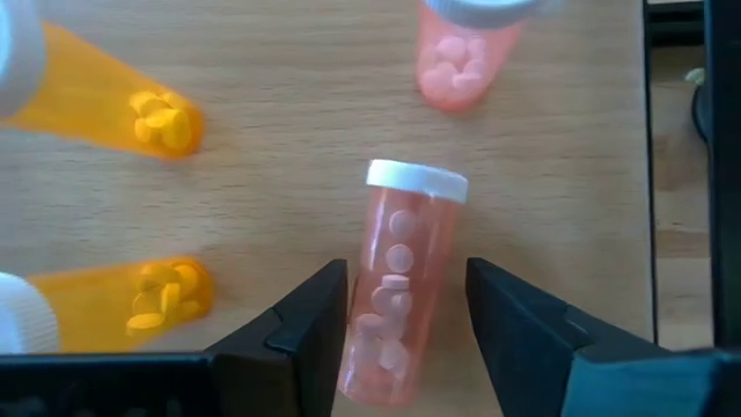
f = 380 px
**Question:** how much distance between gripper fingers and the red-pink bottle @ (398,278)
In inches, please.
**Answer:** approximately 0.6 inches

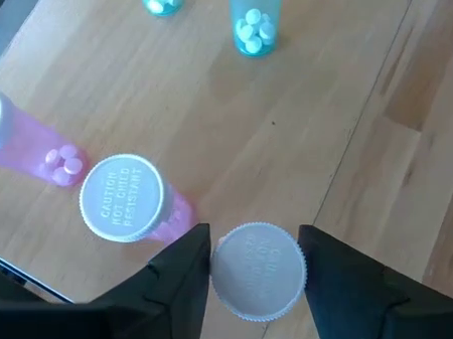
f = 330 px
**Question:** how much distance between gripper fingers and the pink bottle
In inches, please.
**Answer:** approximately 0.8 inches

